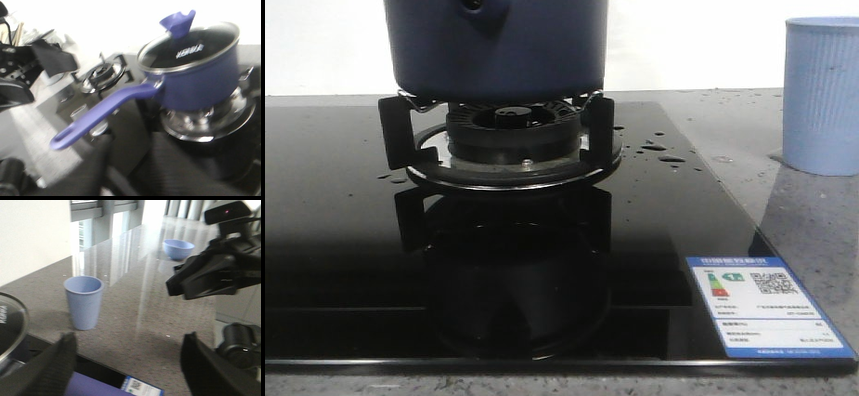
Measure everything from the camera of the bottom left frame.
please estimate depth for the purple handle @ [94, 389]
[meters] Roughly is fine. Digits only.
0.26
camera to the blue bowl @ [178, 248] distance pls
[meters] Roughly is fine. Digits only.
0.93
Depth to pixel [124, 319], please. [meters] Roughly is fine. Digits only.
0.53
